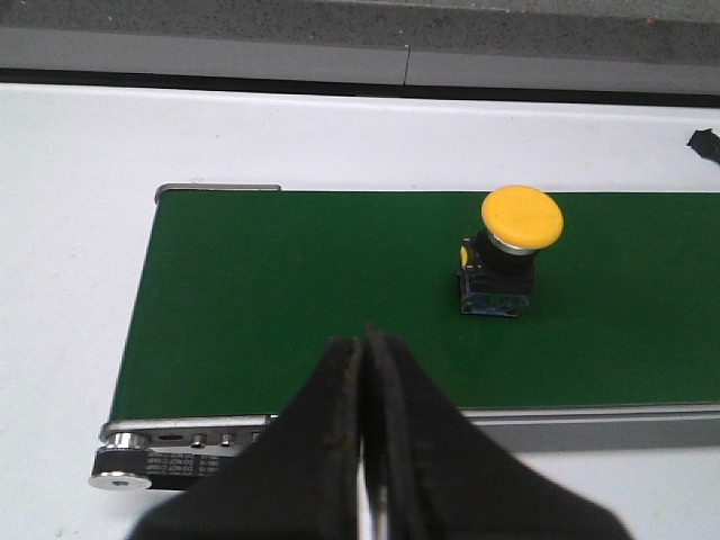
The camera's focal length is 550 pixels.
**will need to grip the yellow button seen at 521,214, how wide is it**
Roughly 3.7 cm

